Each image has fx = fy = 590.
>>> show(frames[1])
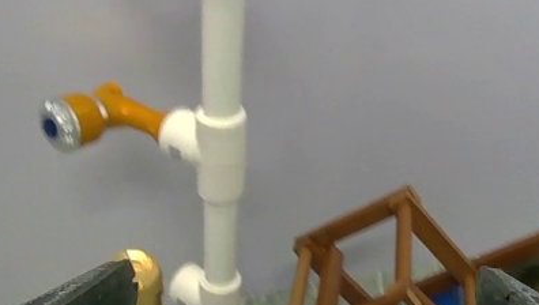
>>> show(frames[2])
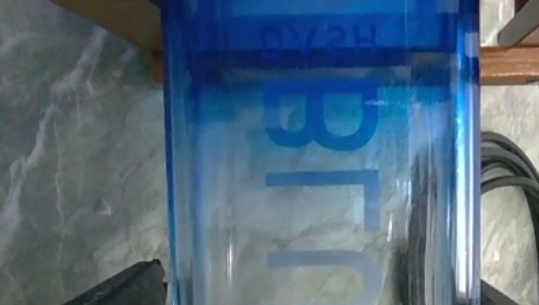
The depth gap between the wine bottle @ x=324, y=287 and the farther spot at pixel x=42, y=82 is 6 centimetres.
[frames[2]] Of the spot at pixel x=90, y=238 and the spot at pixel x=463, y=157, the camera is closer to the spot at pixel x=463, y=157.
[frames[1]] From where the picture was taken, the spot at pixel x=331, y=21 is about 54 centimetres away.
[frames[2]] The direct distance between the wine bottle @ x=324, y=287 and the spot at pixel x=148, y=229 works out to 9 centimetres.
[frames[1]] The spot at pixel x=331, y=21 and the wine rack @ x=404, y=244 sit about 22 centimetres from each other.
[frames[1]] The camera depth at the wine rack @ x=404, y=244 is 45 centimetres.
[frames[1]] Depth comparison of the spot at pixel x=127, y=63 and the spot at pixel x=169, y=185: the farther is the spot at pixel x=169, y=185.
